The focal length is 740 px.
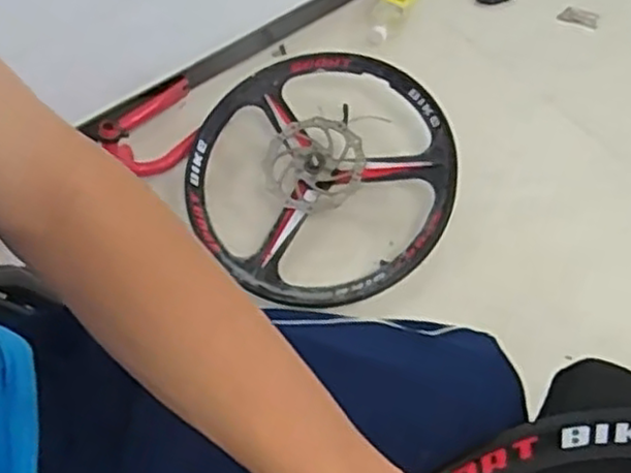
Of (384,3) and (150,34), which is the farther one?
(384,3)

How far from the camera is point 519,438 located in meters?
0.51

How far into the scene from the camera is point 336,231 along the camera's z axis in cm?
117.4

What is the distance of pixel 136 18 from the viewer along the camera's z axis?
117.9 centimetres

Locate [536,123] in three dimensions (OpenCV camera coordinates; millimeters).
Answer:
(364, -186, 1219)

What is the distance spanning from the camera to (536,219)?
118.4cm

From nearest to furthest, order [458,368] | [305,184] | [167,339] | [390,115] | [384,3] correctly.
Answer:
[167,339] → [458,368] → [305,184] → [390,115] → [384,3]

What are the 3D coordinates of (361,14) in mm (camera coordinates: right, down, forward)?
(87, -416, 1384)

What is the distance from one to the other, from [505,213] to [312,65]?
0.39 metres

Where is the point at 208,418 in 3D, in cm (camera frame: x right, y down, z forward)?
(-5.2, 8.9, 35.7)

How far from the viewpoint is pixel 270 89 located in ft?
3.93

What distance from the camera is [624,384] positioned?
54.6 cm

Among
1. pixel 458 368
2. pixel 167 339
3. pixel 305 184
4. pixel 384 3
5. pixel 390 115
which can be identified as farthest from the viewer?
pixel 384 3

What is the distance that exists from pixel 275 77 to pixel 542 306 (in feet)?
1.83

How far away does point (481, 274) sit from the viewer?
1.18m

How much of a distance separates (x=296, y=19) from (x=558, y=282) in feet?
2.25

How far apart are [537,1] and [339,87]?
1.510 ft

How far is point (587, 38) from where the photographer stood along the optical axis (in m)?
1.36

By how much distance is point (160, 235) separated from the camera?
348 mm

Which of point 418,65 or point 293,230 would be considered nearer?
point 293,230

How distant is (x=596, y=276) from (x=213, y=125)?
2.125 feet

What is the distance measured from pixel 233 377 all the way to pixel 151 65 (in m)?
0.99

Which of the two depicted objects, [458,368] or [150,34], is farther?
[150,34]
